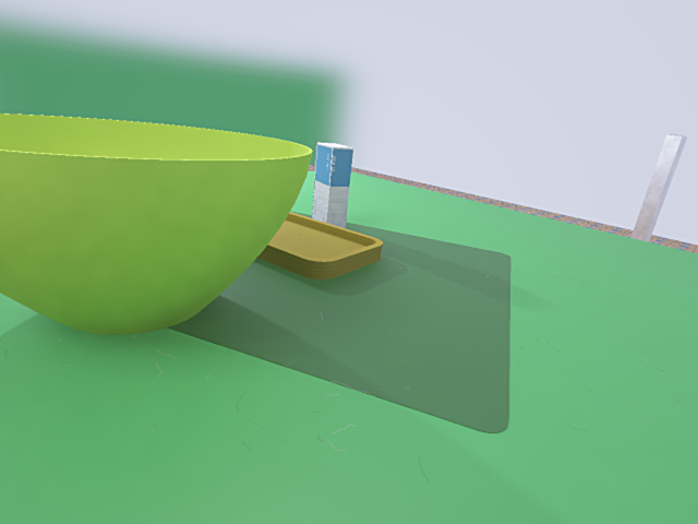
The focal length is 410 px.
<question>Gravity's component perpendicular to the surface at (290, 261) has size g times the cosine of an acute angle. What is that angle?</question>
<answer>roughly 90 degrees</answer>
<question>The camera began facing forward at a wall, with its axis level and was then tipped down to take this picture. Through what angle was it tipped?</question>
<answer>roughly 20 degrees</answer>
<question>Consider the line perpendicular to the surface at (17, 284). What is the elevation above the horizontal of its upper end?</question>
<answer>roughly 34 degrees</answer>
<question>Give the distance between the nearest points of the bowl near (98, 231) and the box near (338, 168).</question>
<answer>roughly 13.9 cm</answer>
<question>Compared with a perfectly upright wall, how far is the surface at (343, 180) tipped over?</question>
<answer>roughly 0 degrees</answer>
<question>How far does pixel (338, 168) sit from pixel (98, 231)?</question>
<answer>roughly 33.7 cm</answer>
